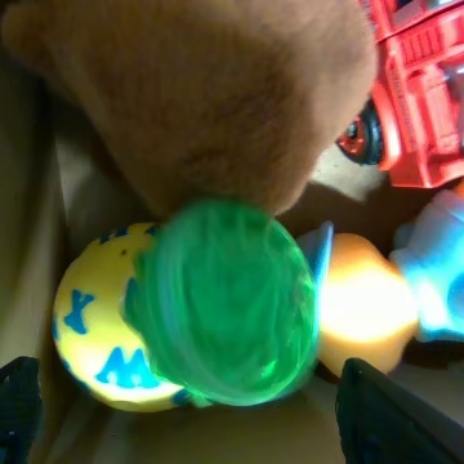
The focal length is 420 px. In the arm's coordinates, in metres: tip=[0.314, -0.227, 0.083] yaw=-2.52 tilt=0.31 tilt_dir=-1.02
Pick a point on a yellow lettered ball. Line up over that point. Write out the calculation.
Yellow lettered ball: at (94, 362)
Spot straight below the gripper: (175, 281)
Error right in the image ≈ -0.025 m
Error up in the image ≈ -0.011 m
Image right, in the arm's axes = (cos(yaw), sin(yaw)) = (cos(-2.52), sin(-2.52)) = (-0.813, -0.582)
Image up, in the arm's axes = (-sin(yaw), cos(yaw)) = (0.582, -0.813)
Move = error right × image right + error up × image up = -0.025 × (-0.813, -0.582) + (-0.011) × (0.582, -0.813) = (0.014, 0.023) m
Goal = tip + move = (0.314, -0.227) + (0.014, 0.023) = (0.328, -0.204) m
Distance to move = √(0.014² + 0.023²) = 0.027 m
Lined up before moving (within 0.02 m)? 0.027 ≥ 0.02, so no
